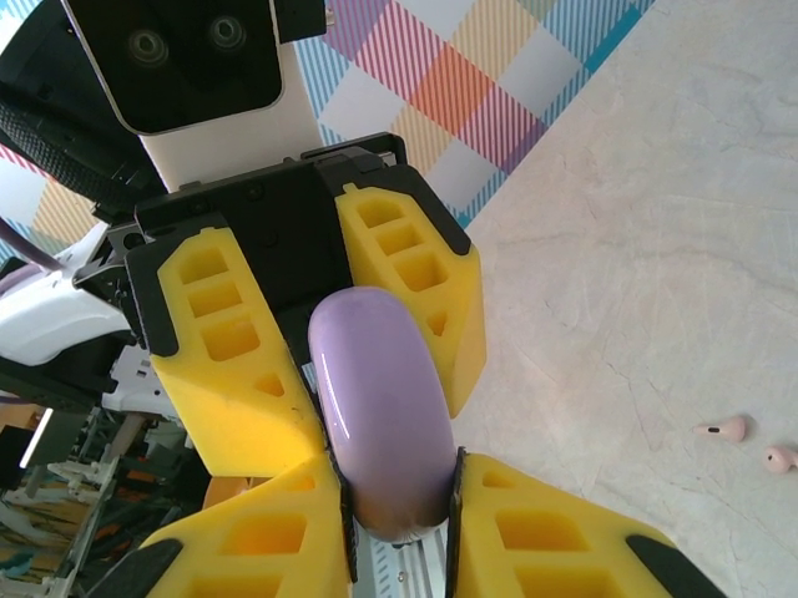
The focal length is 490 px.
<question>Is the case at 380,393 small enough across to fit a 0.36 inches opening?</question>
<answer>no</answer>
